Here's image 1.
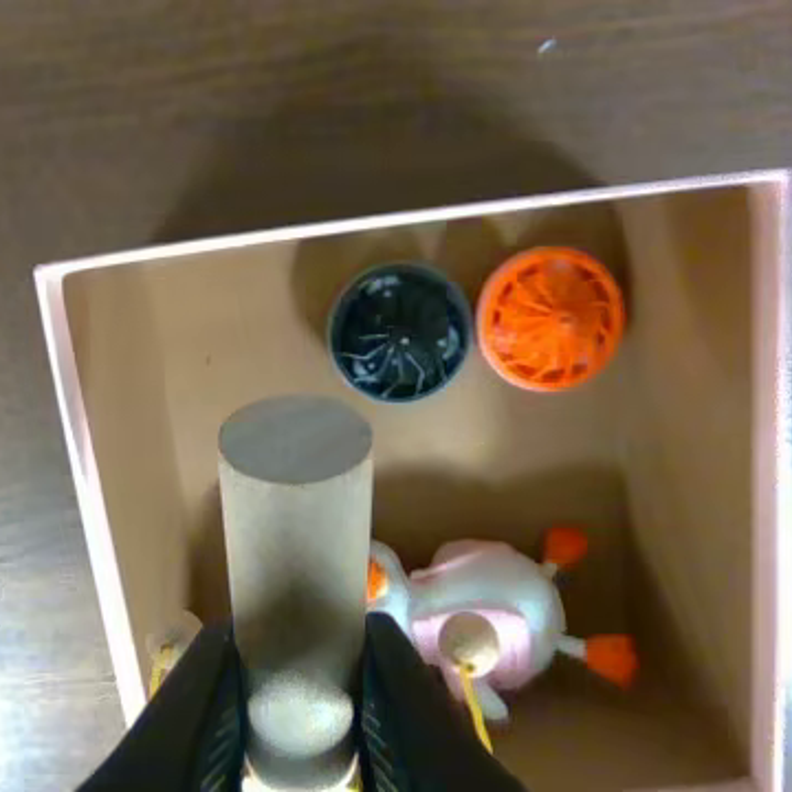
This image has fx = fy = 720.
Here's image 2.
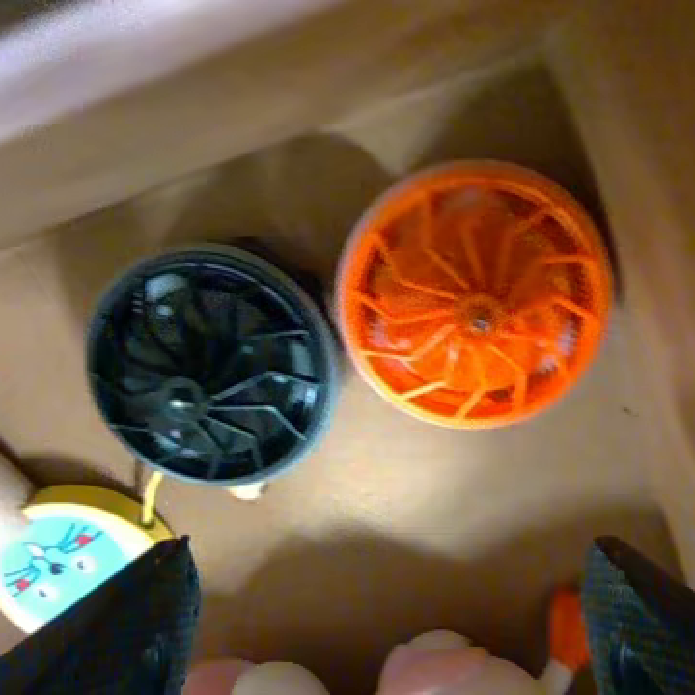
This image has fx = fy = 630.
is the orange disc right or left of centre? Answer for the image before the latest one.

Right.

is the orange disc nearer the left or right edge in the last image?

Right.

